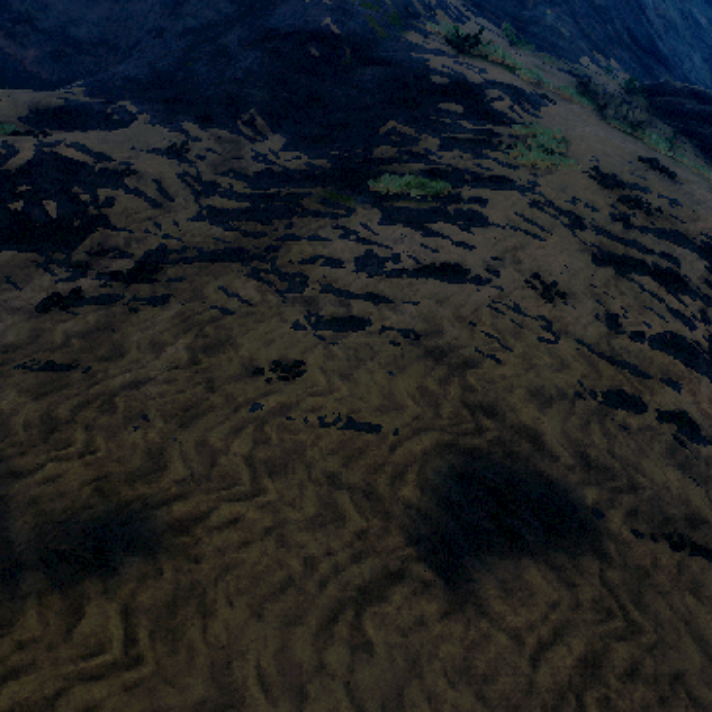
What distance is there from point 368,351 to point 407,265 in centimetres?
208

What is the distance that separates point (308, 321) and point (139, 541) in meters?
3.30

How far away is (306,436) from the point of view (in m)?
5.20

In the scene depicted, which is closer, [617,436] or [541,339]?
[617,436]

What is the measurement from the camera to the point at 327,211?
9.91 m

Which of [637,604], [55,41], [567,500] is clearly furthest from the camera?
[55,41]

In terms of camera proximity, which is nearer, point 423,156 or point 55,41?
point 423,156

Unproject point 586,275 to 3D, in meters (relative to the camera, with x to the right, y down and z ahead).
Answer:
(3.10, -1.06, 8.11)

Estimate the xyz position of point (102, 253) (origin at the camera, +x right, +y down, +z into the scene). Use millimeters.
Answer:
(-3533, -1414, 9260)

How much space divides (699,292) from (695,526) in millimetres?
4714

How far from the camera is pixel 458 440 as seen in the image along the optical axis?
5.28 metres

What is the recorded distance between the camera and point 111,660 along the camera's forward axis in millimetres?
3455

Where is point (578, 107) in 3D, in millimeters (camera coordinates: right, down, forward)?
(5613, -6158, 15390)

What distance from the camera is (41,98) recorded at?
14847 millimetres

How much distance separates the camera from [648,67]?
25.1 m

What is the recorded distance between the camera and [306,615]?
3.77 meters

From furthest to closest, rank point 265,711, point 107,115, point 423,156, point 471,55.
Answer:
point 471,55
point 107,115
point 423,156
point 265,711

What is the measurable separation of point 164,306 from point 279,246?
81.0 inches

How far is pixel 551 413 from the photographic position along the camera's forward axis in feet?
18.9

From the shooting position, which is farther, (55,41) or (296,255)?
(55,41)

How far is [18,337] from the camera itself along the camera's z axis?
22.7 feet

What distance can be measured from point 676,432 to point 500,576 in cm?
290

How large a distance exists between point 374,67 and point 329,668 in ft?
46.6
